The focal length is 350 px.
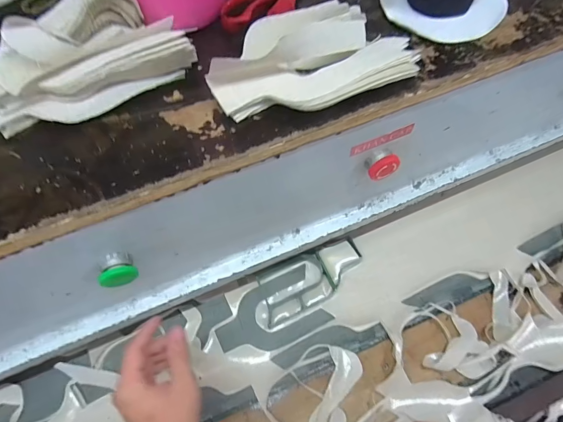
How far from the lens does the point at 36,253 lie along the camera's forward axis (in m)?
0.710

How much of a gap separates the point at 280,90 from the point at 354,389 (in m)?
0.434

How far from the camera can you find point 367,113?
0.348m

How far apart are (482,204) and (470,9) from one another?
1.151ft

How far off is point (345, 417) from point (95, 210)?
426mm

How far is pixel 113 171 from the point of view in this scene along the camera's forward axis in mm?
328

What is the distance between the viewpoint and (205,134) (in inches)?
13.47

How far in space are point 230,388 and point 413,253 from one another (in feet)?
1.220

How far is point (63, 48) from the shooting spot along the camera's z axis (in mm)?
331

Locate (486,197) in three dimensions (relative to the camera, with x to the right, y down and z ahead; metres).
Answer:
(0.376, -0.024, 0.634)

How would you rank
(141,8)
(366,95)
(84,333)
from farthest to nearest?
(84,333), (141,8), (366,95)

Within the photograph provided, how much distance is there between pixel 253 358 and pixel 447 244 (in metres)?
0.388

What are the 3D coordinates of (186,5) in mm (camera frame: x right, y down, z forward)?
(-99, -215, 394)

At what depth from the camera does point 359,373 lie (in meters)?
0.518

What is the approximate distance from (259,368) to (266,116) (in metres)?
0.376

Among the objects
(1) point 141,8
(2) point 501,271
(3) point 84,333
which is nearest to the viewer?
(1) point 141,8

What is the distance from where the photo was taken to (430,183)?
0.550 metres

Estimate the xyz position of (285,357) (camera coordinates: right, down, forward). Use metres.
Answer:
(0.007, 0.237, 0.554)

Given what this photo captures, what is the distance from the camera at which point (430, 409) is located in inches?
18.73

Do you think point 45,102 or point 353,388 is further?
point 353,388

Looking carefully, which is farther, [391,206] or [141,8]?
[391,206]

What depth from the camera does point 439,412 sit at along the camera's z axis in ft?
1.541

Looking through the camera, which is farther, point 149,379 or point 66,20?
point 149,379
